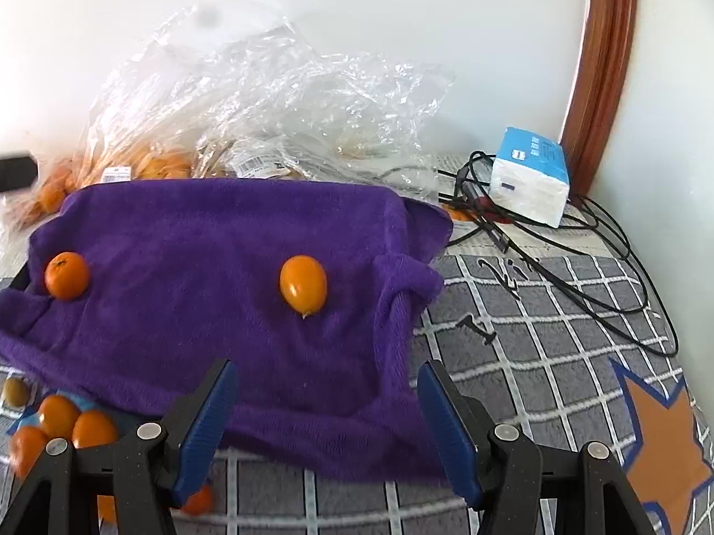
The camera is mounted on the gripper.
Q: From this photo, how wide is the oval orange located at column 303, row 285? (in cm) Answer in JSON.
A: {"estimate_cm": 3.9}
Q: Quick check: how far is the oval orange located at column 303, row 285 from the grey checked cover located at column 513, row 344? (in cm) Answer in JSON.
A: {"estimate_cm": 15.1}
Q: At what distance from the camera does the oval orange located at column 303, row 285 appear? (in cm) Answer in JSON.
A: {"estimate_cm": 21.5}
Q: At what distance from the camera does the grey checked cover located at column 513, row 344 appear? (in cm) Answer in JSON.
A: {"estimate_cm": 20.8}
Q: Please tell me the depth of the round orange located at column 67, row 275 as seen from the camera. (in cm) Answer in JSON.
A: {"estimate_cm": 21.5}
